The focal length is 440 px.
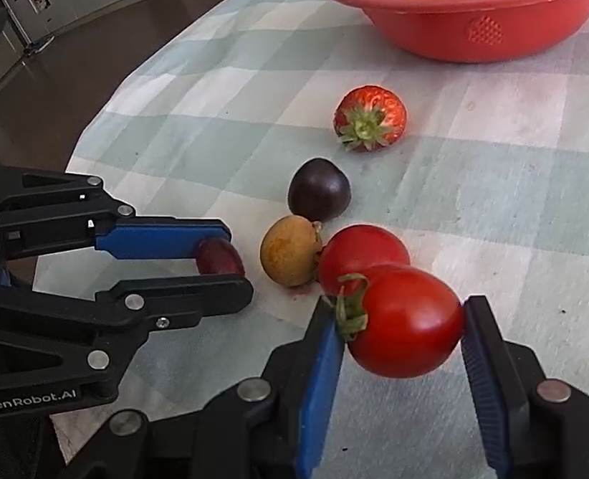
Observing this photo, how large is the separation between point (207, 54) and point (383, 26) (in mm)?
204

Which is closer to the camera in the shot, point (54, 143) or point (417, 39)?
point (417, 39)

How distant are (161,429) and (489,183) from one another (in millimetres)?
154

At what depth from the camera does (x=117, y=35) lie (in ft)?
8.780

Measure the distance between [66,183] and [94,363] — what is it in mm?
101

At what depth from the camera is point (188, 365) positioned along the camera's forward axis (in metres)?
0.179

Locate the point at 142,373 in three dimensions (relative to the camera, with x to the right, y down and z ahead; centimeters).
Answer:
(-7.1, 6.0, 18.4)

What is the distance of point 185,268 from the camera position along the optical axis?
21.5 centimetres

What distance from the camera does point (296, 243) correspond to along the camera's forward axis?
168mm

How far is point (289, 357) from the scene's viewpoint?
3.69 inches

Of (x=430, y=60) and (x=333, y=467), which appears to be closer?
(x=333, y=467)

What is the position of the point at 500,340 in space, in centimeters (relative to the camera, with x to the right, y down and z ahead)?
(4.3, 2.3, 8.5)

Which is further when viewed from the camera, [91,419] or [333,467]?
[91,419]

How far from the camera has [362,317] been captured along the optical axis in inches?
4.12

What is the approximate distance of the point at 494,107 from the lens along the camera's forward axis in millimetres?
193

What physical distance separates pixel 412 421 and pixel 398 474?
19 millimetres

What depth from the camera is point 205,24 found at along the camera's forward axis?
427 mm
